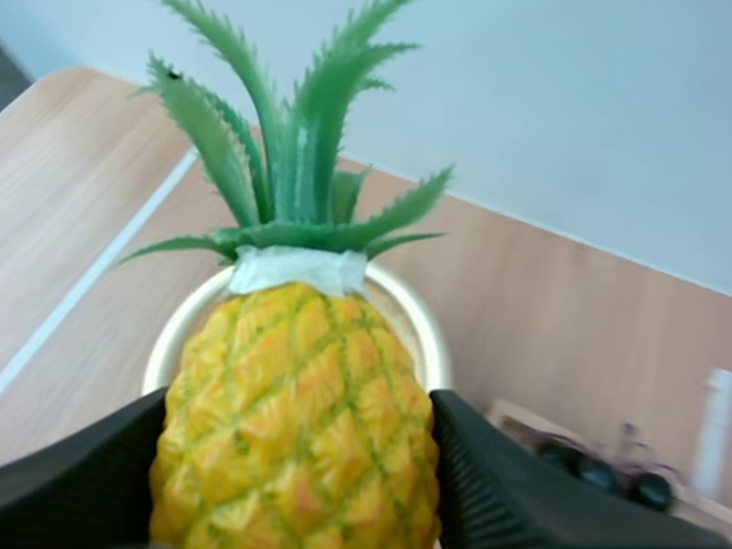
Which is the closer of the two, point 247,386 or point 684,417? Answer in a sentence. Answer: That's point 247,386.
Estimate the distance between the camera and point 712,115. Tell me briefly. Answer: About 0.251 m from the camera.
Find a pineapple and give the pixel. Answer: 299,435
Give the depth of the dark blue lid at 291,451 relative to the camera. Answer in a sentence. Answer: There isn't a dark blue lid in this view.
